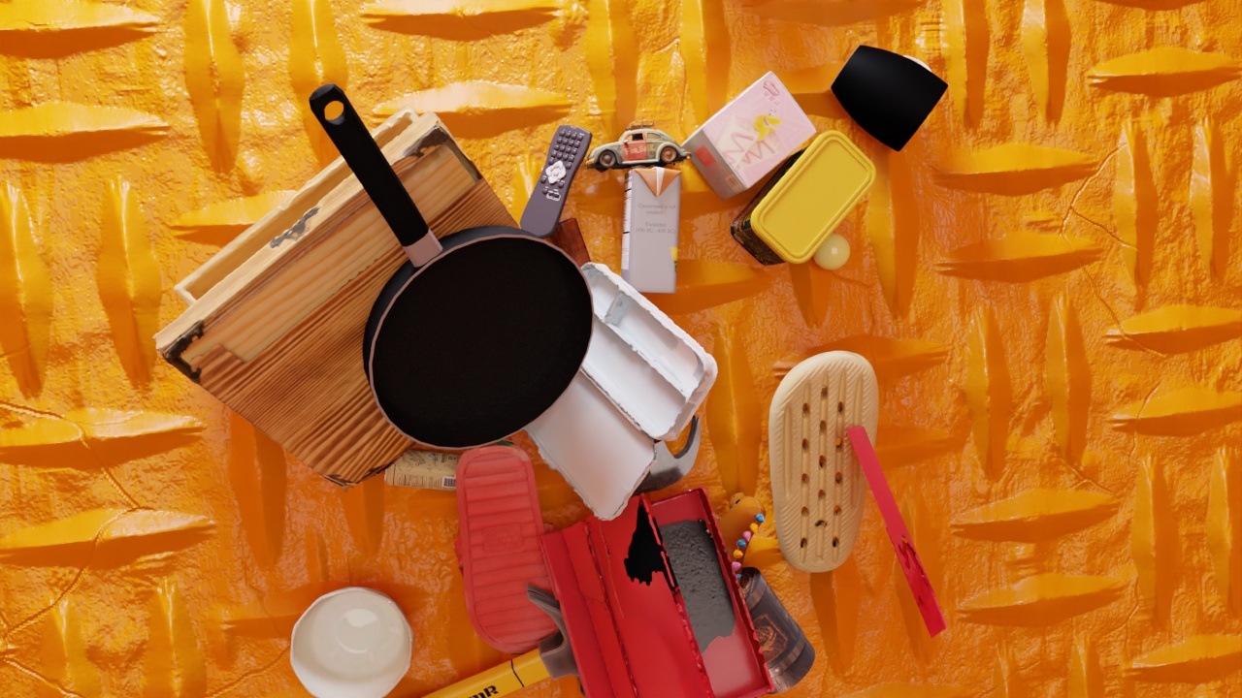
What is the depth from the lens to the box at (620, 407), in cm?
85.4
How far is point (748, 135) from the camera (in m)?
0.877
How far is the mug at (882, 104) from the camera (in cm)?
95.2
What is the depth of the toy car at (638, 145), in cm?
92.2
